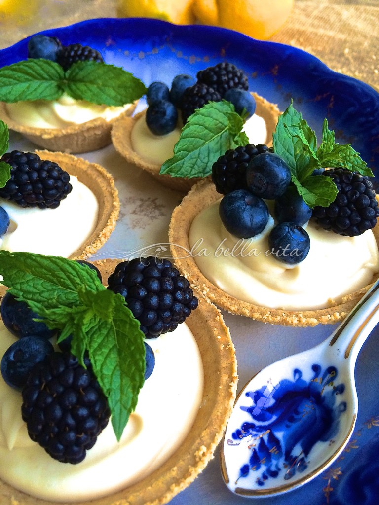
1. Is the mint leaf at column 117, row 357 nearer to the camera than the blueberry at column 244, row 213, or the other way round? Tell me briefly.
The mint leaf is nearer the lens.
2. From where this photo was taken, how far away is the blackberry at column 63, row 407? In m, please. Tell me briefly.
Maybe 0.163 m.
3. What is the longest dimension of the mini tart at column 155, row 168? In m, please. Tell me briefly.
That's around 0.066 m.
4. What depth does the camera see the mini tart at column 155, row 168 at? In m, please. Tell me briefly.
I'd say 0.258 m.
